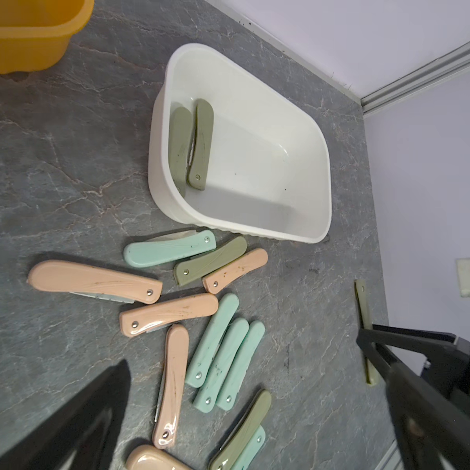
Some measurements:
The white storage box @ (265, 194) is located 0.300 metres from the end effector's fingertips.
